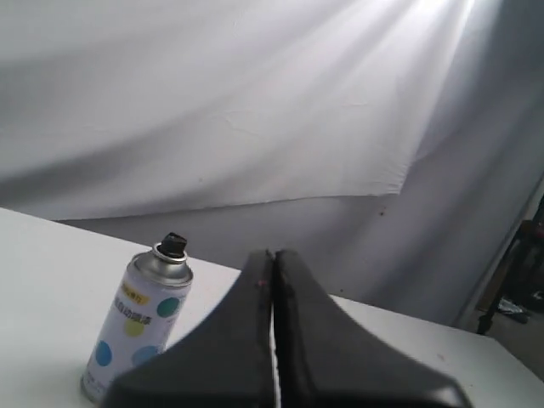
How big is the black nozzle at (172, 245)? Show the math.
Physical size ≈ 2.1 cm
Edges: (162, 240), (183, 251)
Size in the image = √((183 − 162)² + (251 − 240)²) = 24 px
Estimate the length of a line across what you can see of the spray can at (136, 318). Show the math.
Physical size ≈ 5.5 cm
Edges: (110, 307), (169, 332)
Size in the image = √((169 − 110)² + (332 − 307)²) = 64 px
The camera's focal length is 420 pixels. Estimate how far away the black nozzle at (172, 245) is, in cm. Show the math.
Depth = focal length × physical size / size in the image = 420 × 2.1 / 24 = 36.8 cm
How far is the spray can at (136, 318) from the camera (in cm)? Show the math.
Depth = focal length × physical size / size in the image = 420 × 5.5 / 64 = 36.1 cm
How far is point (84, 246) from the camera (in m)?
0.627
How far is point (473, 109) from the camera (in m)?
1.067
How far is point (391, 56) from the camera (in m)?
0.964
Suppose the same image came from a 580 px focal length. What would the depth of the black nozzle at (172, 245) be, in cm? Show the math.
Depth = focal length × physical size / size in the image = 580 × 2.1 / 24 = 50.8 cm
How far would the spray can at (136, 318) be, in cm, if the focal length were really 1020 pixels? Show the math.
Depth = focal length × physical size / size in the image = 1020 × 5.5 / 64 = 87.7 cm
